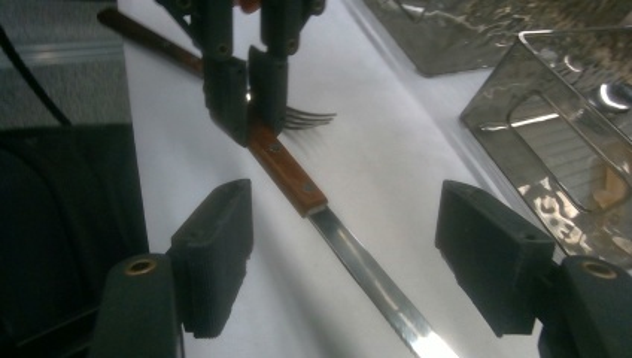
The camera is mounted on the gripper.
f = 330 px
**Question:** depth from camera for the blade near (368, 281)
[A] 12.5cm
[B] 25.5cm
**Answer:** A

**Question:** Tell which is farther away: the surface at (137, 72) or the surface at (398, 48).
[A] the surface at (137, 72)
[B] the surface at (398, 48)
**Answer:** B

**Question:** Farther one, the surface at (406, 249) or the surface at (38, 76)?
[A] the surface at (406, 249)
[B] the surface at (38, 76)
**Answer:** B

